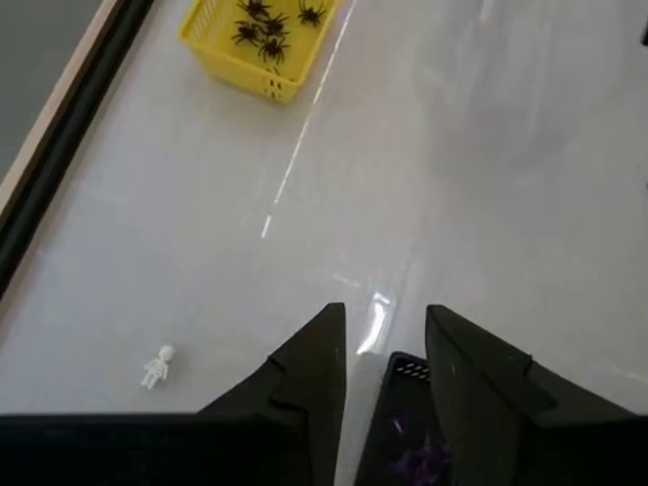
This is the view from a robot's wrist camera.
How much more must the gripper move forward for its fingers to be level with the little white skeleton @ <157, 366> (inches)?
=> 7.9 inches
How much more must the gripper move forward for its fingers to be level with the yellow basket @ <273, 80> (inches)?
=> 12.3 inches
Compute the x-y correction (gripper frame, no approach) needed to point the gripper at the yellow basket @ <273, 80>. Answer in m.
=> left: 0.077 metres, up: 0.063 metres
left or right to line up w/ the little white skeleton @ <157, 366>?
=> left
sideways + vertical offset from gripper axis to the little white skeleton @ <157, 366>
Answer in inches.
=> left: 6.5 inches, down: 6.1 inches
